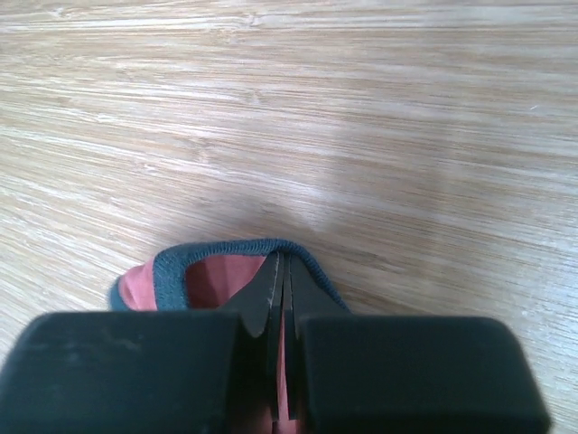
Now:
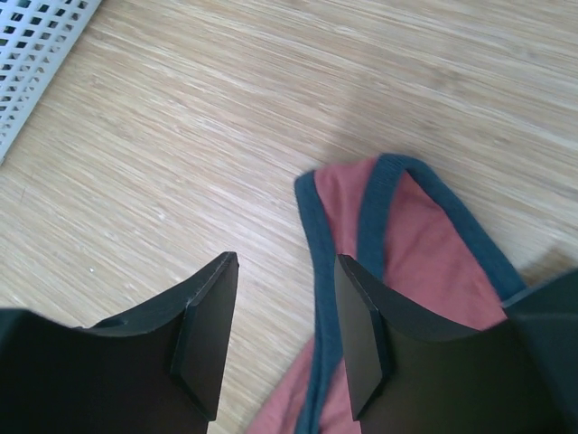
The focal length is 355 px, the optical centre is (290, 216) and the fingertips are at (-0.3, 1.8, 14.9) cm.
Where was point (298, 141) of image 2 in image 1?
[109, 240]
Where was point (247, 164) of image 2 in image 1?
[82, 269]
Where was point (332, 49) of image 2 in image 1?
[102, 140]
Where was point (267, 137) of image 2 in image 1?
[87, 240]
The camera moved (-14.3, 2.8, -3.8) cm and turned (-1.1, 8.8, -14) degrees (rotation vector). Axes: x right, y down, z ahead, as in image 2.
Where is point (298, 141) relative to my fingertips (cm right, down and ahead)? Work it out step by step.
Same point in image 1: (109, 240)
Lens distortion: small
With the camera's turn undone = (109, 240) rotated by (1.1, -8.8, 14) degrees = (35, 179)
Disparity in x = 35 - 298 = -263 px
Pixels from centre = 35 - 290 = -255 px
Depth = (focal length · move right - pixels from centre · move ahead) / disparity = (355 · (-14.3) - (-255) · (-3.8)) / (-263) = (-5076.5 - 969) / (-263) = -6045.5 / (-263) = 23.0 cm
Right of the camera = (x - centre x) · depth / focal length = (298 - 290) · 23.0 / 355 = 0.5 cm
Down from the camera = (y - centre y) · depth / focal length = (141 - 216) · 23.0 / 355 = -4.9 cm
From the fingertips = (right, down, depth) - fingertips = (0.5, -4.9, 23.0) - (-0.3, 1.8, 14.9) = (0.8, -6.7, 8.1) cm
If I closed now, would that point be between the fingertips? no
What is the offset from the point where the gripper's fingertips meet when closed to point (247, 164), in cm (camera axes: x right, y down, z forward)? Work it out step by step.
Same point in image 1: (82, 269)
Lens distortion: small
With the camera's turn undone = (82, 269) rotated by (1.1, -8.8, 14) degrees = (-5, 203)
Disparity in x = -5 - 247 = -252 px
Pixels from centre = -5 - 290 = -295 px
Depth = (focal length · move right - pixels from centre · move ahead) / disparity = (355 · (-14.3) - (-295) · (-3.8)) / (-252) = (-5076.5 - 1121) / (-252) = -6197.5 / (-252) = 24.6 cm
Right of the camera = (x - centre x) · depth / focal length = (247 - 290) · 24.6 / 355 = -3.0 cm
Down from the camera = (y - centre y) · depth / focal length = (164 - 216) · 24.6 / 355 = -3.6 cm
From the fingertips = (right, down, depth) - fingertips = (-3.0, -3.6, 24.6) - (-0.3, 1.8, 14.9) = (-2.7, -5.4, 9.7) cm
If I closed now, would that point be between the fingertips? no
